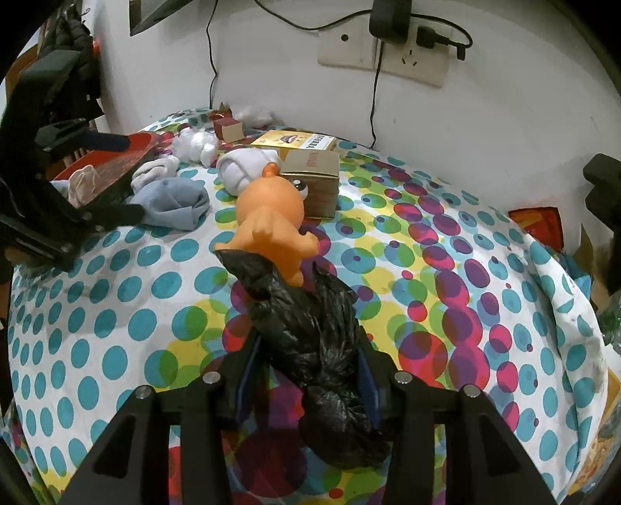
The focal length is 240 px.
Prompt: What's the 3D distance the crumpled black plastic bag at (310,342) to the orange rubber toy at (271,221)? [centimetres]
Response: 6.3 cm

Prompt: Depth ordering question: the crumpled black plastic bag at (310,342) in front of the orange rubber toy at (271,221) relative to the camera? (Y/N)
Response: Y

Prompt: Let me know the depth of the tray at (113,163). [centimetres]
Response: 31.7 cm

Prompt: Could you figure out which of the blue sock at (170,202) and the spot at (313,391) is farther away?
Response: the blue sock at (170,202)

